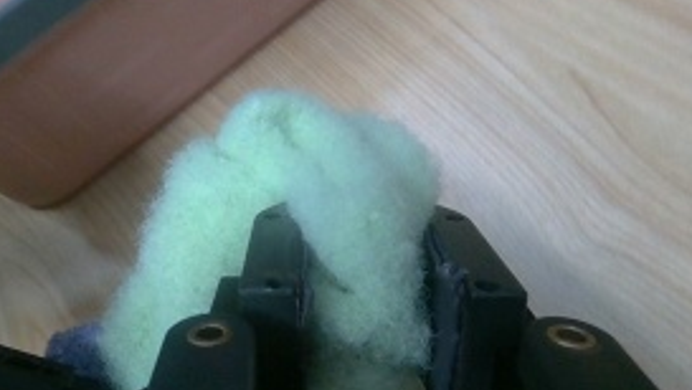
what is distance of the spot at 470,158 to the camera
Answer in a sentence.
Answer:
The spot at 470,158 has a depth from the camera of 20.9 cm.
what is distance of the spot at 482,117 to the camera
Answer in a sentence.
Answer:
The spot at 482,117 has a depth from the camera of 21.6 cm.
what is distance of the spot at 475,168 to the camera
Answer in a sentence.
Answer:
The spot at 475,168 has a depth from the camera of 20.7 cm.
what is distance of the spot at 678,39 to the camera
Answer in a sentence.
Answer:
The spot at 678,39 has a depth from the camera of 21.6 cm.
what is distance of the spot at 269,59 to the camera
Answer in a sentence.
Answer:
The spot at 269,59 has a depth from the camera of 25.3 cm.
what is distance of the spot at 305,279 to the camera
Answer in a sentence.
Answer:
The spot at 305,279 has a depth from the camera of 8.5 cm.
